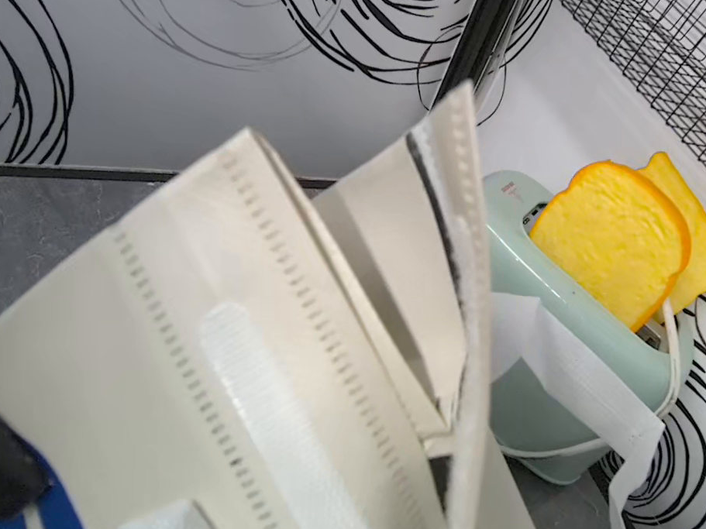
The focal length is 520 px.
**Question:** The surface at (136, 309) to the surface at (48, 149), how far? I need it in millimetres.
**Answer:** 536

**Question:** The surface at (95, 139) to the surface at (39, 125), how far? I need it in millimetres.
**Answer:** 44

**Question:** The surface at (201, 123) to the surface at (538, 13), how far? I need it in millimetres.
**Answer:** 385

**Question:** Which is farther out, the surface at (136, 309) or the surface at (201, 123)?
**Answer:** surface at (201, 123)

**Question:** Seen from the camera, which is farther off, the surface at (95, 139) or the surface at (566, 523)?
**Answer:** surface at (95, 139)

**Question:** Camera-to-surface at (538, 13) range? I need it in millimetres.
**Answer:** 567

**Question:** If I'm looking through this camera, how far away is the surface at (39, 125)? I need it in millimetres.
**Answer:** 553

